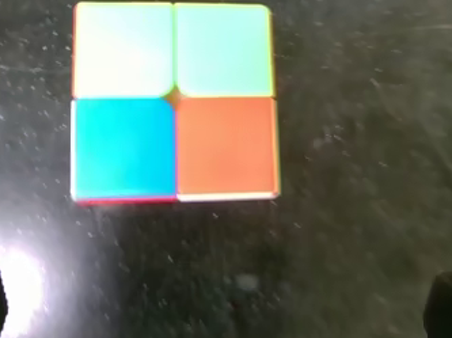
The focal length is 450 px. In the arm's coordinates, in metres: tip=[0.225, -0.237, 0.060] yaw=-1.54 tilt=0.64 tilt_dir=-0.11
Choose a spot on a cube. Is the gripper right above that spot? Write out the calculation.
Cube: pixel (174, 102)
Going straight down, the gripper lands at: (201, 250)
Gap right in the picture ≈ -0.011 m
Gap up in the picture ≈ 0.040 m
Picture right, in the arm's axes = (cos(yaw), sin(yaw)) = (cos(-1.54), sin(-1.54)) = (0.031, -1.000)
Picture up, in the arm's axes = (-sin(yaw), cos(yaw)) = (1.000, 0.031)
Move = gap right · picture right + gap up · picture up = -0.011 · (0.031, -1.000) + 0.040 · (1.000, 0.031) = (0.040, 0.012) m
Goal = tip + move = (0.225, -0.237) + (0.040, 0.012) = (0.265, -0.225) m
Length of the move = √(0.040² + 0.012²) = 0.042 m
Lined up (within 0.02 m)? 0.042 ≥ 0.02, so no
